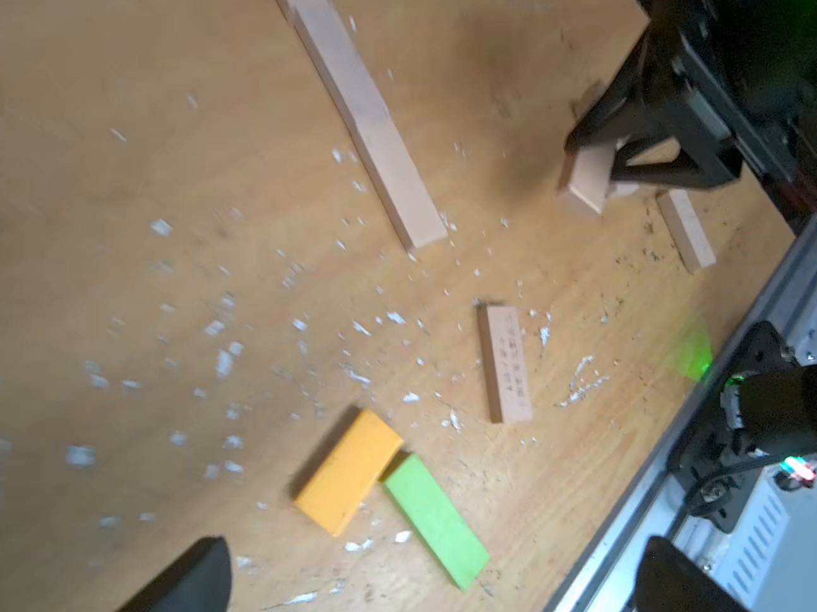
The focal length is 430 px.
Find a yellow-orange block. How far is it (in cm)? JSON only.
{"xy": [347, 470], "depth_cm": 23.4}
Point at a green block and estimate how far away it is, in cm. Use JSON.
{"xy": [436, 519], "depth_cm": 24.8}
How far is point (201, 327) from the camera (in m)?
0.237
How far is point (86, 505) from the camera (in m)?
0.200
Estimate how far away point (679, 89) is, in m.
0.189
